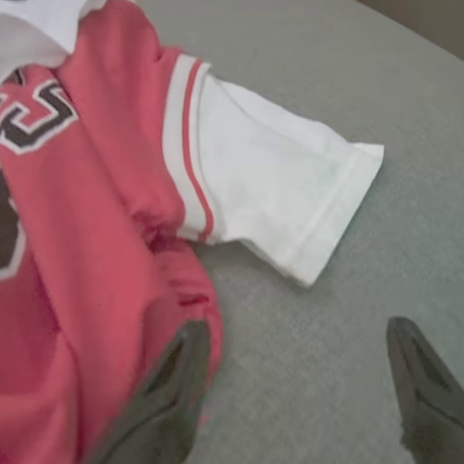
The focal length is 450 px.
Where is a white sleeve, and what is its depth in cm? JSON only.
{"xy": [288, 176], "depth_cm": 23.0}
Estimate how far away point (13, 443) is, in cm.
10.3
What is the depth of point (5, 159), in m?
0.15
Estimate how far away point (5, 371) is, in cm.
11.6
